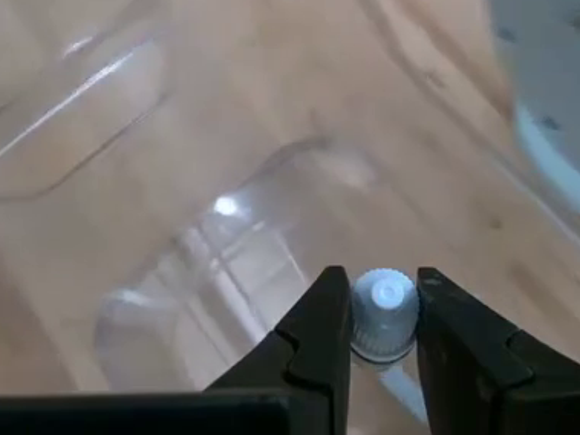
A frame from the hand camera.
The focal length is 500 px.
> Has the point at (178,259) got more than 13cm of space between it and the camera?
Yes.
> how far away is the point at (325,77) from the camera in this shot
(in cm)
24.0cm.
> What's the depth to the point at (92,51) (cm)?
27.3cm.
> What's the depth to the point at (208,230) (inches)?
9.2in.
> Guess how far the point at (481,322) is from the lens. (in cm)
7.5cm.
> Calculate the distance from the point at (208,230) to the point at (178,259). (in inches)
0.7in.
